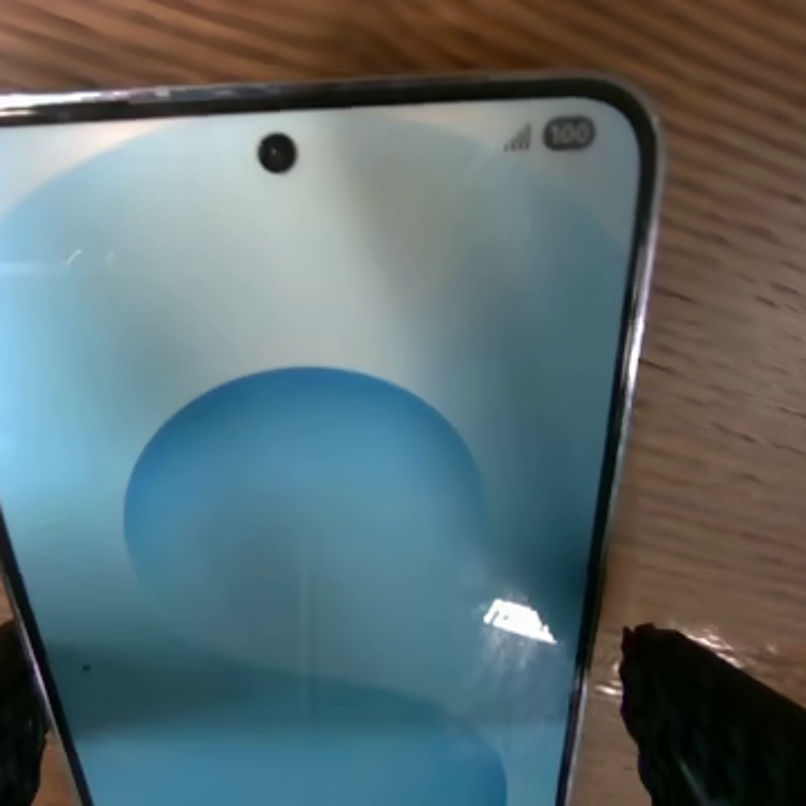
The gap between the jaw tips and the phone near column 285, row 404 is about 4.1 centimeters.
